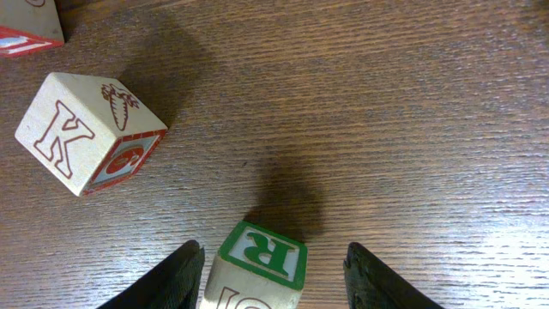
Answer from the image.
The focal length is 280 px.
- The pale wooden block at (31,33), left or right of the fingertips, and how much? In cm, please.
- Looks like 9.1 centimeters to the left.
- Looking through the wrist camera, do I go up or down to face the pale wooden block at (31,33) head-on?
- Camera frame says up.
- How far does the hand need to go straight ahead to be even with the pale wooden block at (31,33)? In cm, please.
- Still 4.2 centimeters.
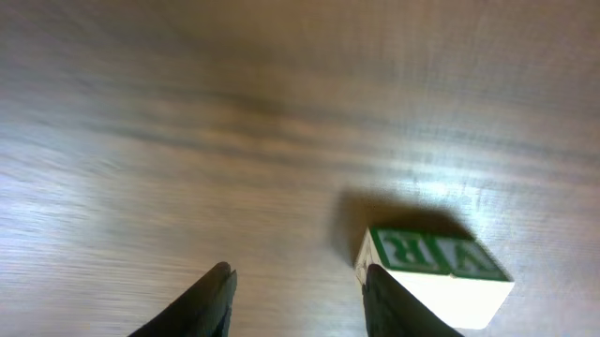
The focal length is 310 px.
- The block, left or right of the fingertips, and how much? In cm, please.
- Looks like 6.7 centimeters to the right.
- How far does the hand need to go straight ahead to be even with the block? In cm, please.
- Still 2.9 centimeters.
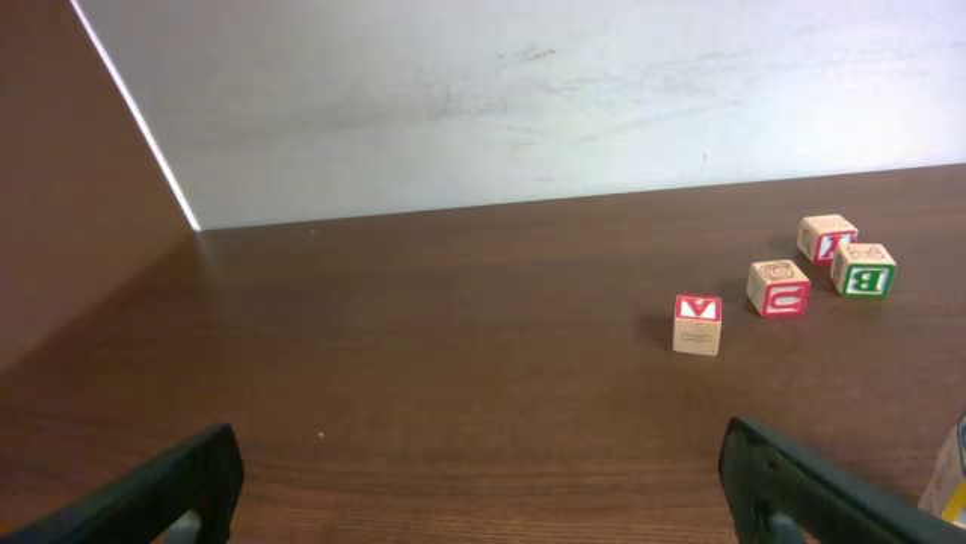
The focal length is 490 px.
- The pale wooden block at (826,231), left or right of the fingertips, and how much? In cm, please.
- Looks like 28.7 centimeters to the right.
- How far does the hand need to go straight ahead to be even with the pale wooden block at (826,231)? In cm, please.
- Still 31.0 centimeters.
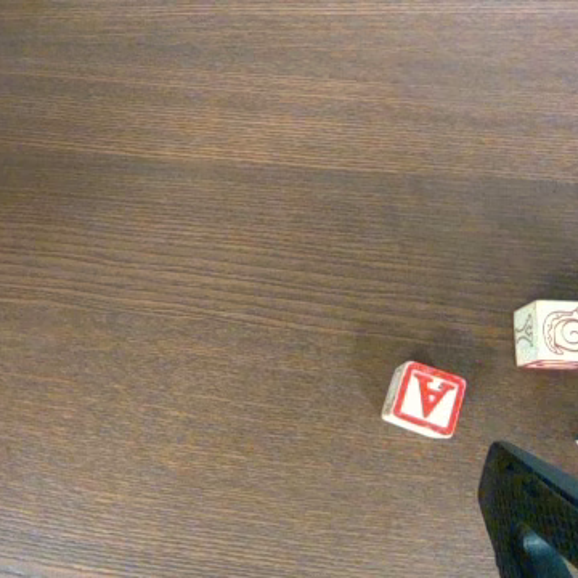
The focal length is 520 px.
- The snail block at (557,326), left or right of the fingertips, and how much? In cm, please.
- Looks like 16.6 centimeters to the right.
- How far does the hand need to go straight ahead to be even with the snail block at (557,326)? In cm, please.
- Still 15.5 centimeters.
